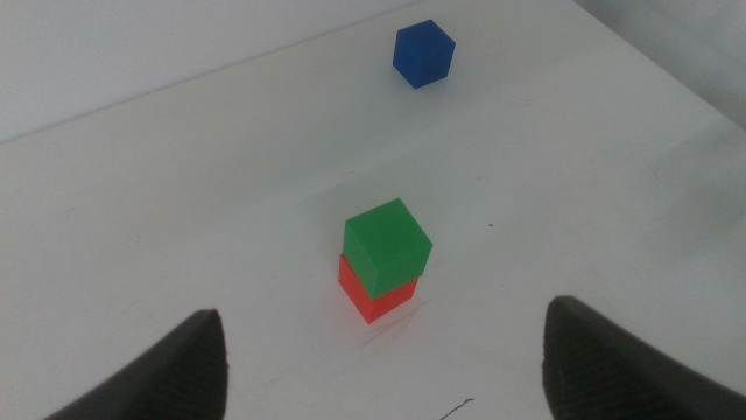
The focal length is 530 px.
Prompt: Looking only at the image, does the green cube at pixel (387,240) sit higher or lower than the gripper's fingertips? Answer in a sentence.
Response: The green cube at pixel (387,240) is higher in the image.

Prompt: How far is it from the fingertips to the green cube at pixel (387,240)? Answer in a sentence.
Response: The green cube at pixel (387,240) lies roughly 27.2 centimetres from the fingertips.

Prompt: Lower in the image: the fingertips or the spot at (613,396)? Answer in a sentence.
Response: The spot at (613,396) is lower in the image.

